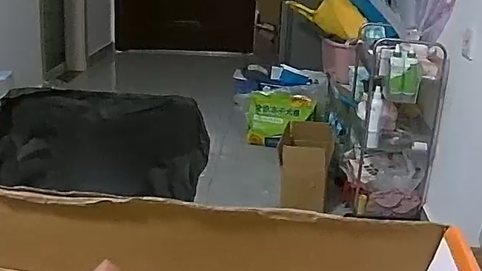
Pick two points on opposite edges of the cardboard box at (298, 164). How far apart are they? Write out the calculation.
Physical span ~ 16.9 cm
Edge pixels: (280, 162), (328, 168)
Span in pixels = sqrt((328 - 280)**2 + (168 - 162)**2) = 48 px
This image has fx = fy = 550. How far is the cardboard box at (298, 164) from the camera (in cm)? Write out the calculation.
Distance from the camera = focal length * physical span / span in pixels = 550 * 16.9 / 48 = 193.6 cm
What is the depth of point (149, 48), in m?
4.477
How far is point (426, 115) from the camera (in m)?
1.785
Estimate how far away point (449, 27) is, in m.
1.705
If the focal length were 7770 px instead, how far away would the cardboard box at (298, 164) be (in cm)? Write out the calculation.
Distance from the camera = focal length * physical span / span in pixels = 7770 * 16.9 / 48 = 2735.7 cm
